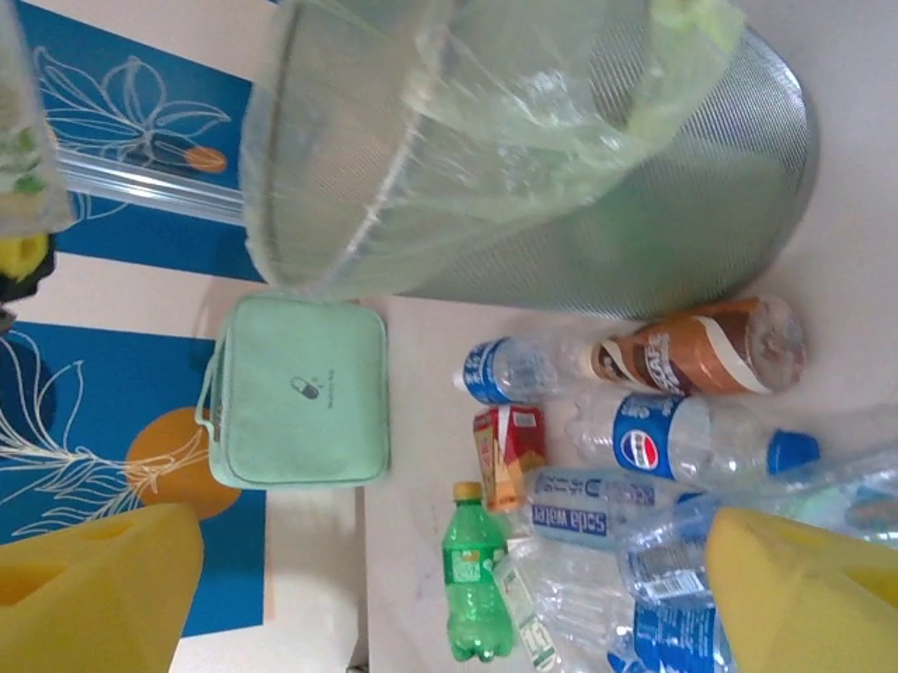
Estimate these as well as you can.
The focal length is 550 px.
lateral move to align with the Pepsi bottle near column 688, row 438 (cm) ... 14.6 right
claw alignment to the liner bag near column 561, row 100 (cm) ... 3.6 right, then 6.0 up
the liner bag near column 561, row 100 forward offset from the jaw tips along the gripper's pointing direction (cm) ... 13.2
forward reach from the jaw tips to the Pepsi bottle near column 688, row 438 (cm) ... 20.8
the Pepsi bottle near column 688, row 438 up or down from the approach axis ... down
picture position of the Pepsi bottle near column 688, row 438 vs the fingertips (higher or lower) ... higher
